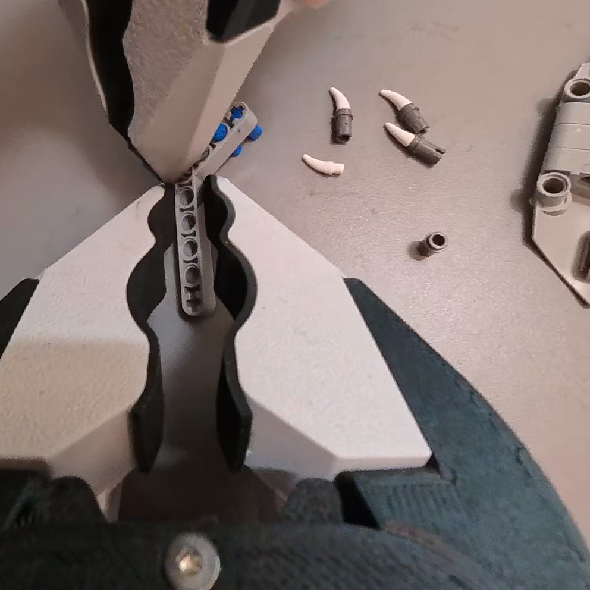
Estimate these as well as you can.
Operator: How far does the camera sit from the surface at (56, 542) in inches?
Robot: about 2.0 inches
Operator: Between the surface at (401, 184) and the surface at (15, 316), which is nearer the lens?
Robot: the surface at (15, 316)
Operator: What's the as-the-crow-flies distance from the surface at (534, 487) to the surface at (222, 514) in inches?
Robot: about 3.5 inches
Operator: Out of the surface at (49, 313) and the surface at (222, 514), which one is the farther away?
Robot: the surface at (222, 514)
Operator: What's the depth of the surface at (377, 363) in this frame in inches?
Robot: about 3.3 inches
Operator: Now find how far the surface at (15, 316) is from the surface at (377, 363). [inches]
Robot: about 2.4 inches
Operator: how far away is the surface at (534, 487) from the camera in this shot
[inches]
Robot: about 2.9 inches
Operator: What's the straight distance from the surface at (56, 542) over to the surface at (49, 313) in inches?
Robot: about 1.6 inches
